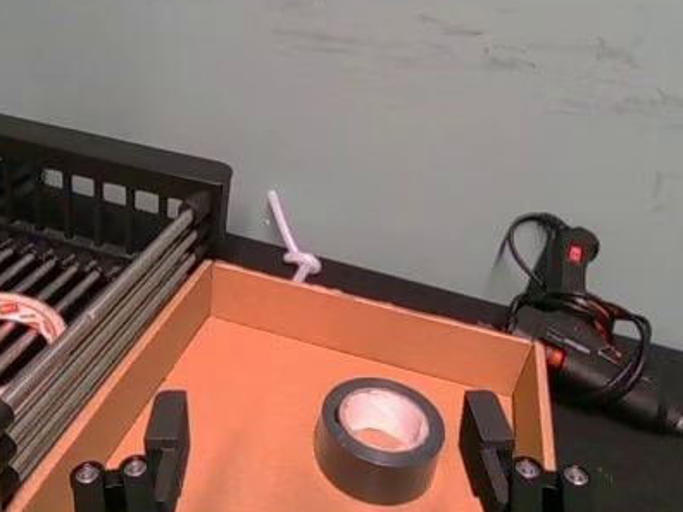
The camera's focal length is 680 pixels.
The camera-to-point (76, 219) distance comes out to 18in.
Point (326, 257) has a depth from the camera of 21in.
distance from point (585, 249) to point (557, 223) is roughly 1in
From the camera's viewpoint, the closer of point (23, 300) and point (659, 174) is point (23, 300).
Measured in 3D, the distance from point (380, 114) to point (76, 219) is 9in.
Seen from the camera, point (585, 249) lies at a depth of 18in.
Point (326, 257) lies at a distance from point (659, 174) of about 9in.
